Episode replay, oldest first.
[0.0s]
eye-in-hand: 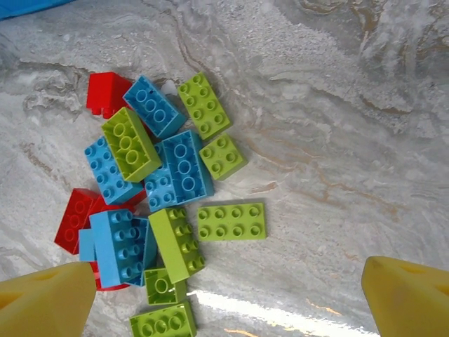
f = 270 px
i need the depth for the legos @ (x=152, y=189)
about 10 in
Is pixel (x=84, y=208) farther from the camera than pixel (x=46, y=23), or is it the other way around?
pixel (x=46, y=23)
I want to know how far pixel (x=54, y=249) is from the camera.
about 13 in
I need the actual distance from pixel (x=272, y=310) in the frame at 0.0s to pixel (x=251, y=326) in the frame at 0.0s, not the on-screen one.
about 1 in
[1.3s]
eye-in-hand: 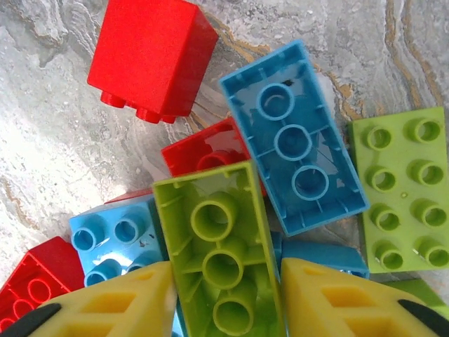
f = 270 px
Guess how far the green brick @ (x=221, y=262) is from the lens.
about 4 in
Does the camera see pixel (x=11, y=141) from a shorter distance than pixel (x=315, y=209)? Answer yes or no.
no
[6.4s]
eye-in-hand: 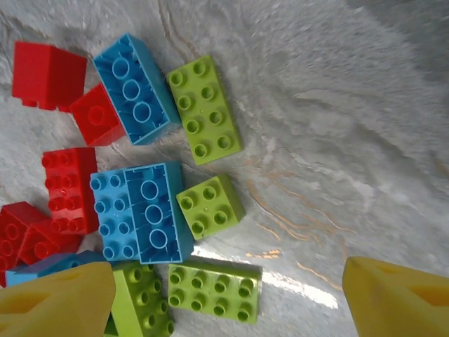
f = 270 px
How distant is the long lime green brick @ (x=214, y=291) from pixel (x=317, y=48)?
about 6 in
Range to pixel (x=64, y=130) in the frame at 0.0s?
about 13 in
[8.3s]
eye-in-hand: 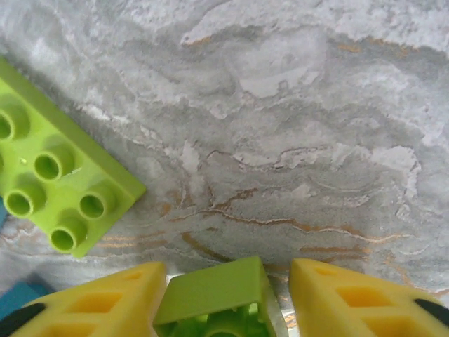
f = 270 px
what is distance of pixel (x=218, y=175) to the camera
about 3 in
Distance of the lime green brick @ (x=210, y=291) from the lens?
about 3 in
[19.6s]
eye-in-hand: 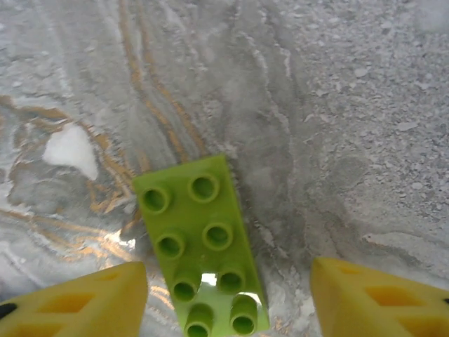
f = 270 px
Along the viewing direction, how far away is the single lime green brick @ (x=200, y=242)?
about 4 in
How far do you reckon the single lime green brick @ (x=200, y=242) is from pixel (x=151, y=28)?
about 3 in
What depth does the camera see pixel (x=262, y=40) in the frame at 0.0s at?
about 10 in
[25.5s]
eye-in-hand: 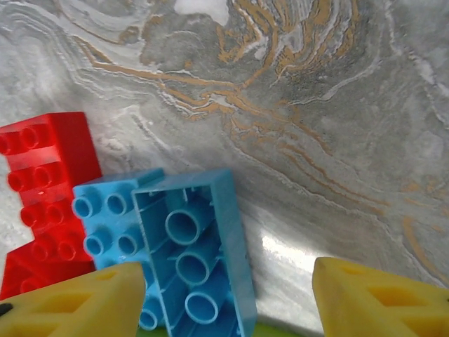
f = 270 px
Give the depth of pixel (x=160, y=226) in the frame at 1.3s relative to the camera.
about 4 in
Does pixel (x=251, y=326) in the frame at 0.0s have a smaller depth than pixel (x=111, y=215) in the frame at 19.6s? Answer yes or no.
no
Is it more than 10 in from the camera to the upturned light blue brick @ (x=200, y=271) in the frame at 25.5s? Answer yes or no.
no
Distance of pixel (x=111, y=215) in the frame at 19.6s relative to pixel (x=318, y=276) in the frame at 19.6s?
about 3 in
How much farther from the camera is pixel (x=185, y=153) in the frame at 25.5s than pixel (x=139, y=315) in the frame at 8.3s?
2 in
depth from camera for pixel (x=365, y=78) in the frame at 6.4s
about 6 in
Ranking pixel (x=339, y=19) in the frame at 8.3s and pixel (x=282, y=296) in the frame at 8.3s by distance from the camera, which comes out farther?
pixel (x=282, y=296) in the frame at 8.3s
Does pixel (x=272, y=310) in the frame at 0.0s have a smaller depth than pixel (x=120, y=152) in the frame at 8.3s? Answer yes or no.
no
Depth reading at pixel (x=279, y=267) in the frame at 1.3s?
about 4 in
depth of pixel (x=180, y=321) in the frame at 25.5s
about 4 in
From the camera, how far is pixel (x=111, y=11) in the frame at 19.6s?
about 4 in
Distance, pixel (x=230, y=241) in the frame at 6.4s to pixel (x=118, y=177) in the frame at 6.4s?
about 3 in
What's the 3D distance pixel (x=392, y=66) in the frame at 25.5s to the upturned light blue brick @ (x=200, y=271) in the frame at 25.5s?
about 4 in
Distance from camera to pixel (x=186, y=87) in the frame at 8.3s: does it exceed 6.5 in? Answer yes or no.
no
